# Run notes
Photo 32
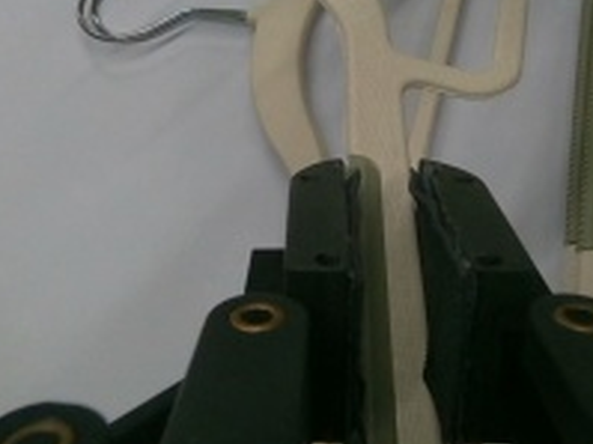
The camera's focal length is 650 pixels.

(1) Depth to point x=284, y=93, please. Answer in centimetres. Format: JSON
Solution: {"value_cm": 22}
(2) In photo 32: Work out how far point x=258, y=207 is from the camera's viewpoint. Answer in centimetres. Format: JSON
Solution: {"value_cm": 21}
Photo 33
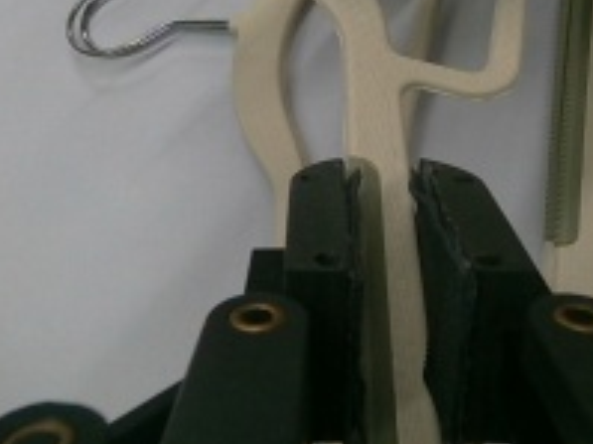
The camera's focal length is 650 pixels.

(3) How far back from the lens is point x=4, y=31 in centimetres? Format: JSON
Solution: {"value_cm": 28}
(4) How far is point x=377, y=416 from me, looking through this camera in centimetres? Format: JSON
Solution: {"value_cm": 8}
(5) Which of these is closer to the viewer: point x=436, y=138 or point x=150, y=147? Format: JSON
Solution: {"value": "point x=436, y=138"}
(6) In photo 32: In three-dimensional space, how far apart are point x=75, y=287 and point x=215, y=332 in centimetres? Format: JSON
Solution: {"value_cm": 15}
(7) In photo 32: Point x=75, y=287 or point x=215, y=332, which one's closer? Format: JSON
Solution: {"value": "point x=215, y=332"}
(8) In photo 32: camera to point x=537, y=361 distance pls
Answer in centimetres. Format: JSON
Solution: {"value_cm": 7}
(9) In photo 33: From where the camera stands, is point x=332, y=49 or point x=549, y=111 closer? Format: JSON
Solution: {"value": "point x=549, y=111"}
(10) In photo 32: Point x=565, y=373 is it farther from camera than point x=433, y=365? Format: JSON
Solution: {"value": false}
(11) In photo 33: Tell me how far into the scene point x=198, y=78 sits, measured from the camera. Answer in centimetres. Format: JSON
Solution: {"value_cm": 24}
